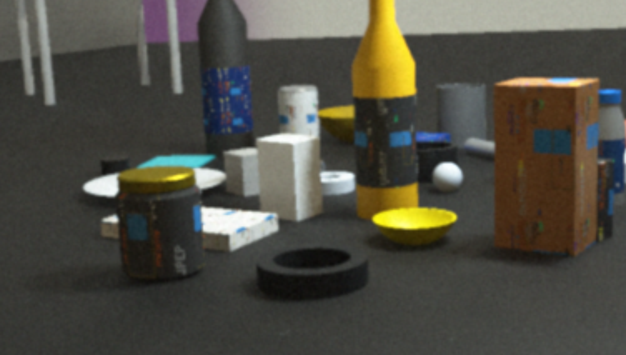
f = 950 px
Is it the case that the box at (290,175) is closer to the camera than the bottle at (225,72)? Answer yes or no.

yes

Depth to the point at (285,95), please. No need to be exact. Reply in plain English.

It's about 157 centimeters away.

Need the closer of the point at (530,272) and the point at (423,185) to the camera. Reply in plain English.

It's the point at (530,272).

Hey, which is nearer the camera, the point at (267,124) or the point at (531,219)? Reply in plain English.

The point at (531,219), it seems.

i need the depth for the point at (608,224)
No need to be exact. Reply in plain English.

I'd estimate 103 centimeters.

